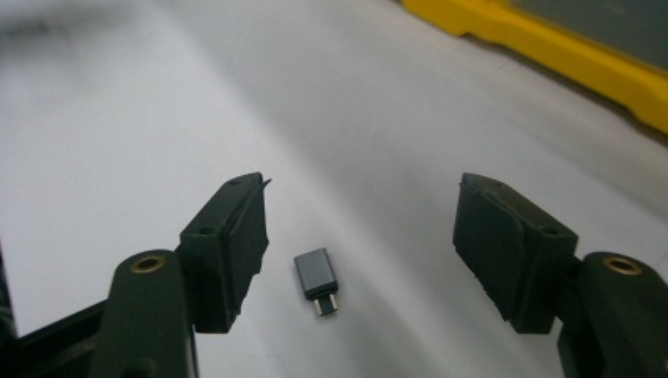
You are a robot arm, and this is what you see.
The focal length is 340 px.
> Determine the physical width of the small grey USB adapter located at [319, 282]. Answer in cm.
1.4 cm
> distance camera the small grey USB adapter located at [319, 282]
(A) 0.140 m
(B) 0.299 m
(A)
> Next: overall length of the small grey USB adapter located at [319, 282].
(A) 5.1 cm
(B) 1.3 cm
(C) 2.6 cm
(C)
